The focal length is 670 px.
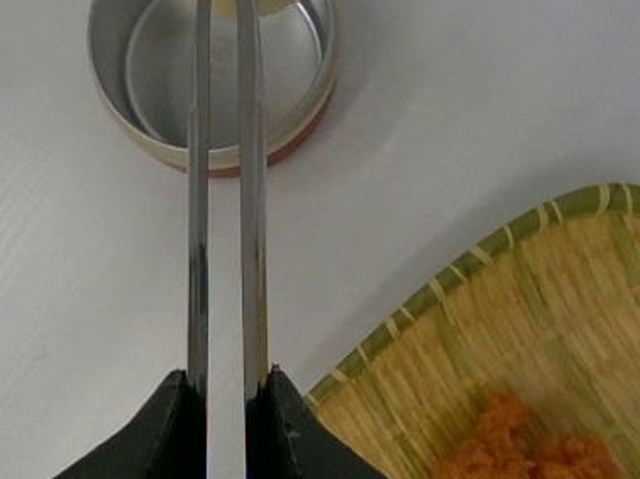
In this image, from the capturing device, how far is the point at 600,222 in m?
0.313

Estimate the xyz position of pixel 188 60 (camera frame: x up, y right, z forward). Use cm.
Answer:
(9.0, -6.6, 33.5)

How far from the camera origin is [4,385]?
1.088 feet

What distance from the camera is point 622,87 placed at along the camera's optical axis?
1.136ft

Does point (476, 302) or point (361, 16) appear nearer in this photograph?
point (476, 302)

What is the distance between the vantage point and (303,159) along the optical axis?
0.344 metres

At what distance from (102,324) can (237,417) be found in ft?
0.281

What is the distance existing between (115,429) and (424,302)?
16.9 cm

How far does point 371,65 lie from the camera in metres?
0.349

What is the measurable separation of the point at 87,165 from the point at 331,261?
0.138m

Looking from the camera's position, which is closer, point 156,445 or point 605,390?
point 156,445

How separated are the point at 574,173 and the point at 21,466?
0.320 meters

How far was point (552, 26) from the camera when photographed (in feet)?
1.147

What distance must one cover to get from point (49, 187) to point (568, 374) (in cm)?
27.8

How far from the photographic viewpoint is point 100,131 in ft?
1.133

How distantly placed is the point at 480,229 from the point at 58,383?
0.754 ft

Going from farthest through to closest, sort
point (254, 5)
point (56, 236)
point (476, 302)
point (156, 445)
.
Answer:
1. point (56, 236)
2. point (476, 302)
3. point (254, 5)
4. point (156, 445)

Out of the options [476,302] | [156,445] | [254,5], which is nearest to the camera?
[156,445]

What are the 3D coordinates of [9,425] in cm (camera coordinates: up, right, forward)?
(-9.9, -16.5, 33.0)

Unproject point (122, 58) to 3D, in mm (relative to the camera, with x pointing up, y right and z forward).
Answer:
(86, -94, 313)

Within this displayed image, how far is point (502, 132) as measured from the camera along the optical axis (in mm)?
344

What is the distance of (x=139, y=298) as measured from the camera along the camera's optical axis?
0.336 meters

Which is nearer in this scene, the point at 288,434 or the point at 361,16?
the point at 288,434
